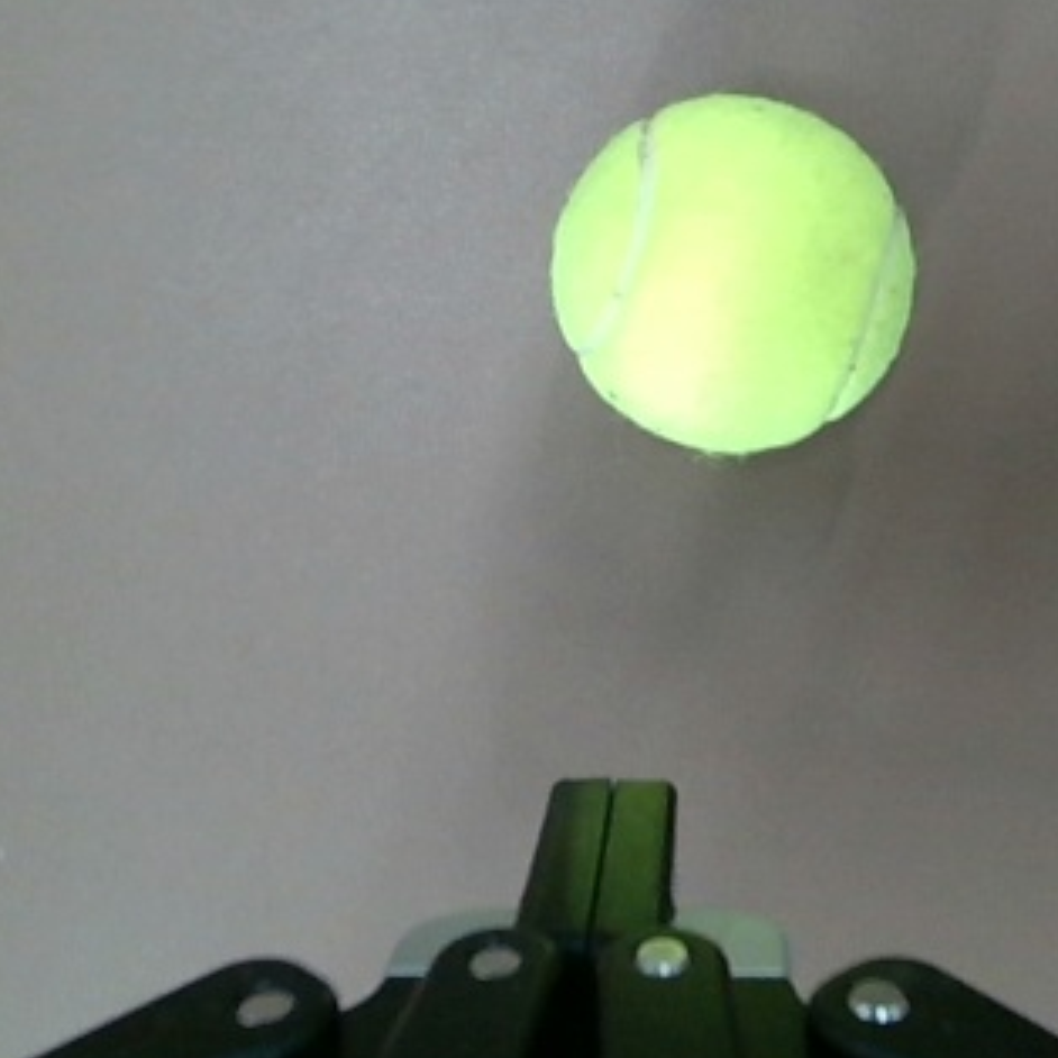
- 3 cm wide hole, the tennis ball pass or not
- nope
